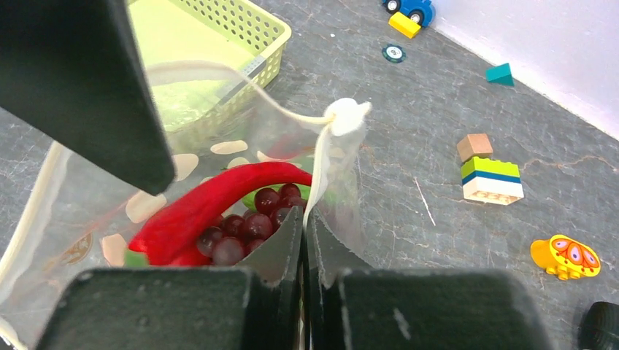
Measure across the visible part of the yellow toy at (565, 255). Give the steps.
Real size ≈ 4.7 cm
Opposite edges: (557, 275), (573, 240)
Apparent size = sqrt((573 - 557)^2 + (275 - 240)^2) = 38 px
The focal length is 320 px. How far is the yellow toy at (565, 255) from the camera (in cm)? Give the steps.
Distance from the camera = focal length * real size / apparent size = 320 * 4.7 / 38 = 39.6 cm
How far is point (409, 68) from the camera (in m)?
0.515
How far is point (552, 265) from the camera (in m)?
0.383
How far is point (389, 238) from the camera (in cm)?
38.7
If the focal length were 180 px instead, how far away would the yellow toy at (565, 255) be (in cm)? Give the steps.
Distance from the camera = focal length * real size / apparent size = 180 * 4.7 / 38 = 22.3 cm
